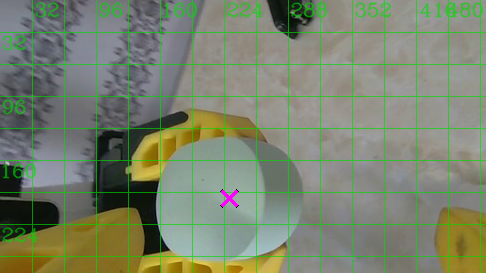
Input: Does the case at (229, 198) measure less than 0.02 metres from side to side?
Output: no
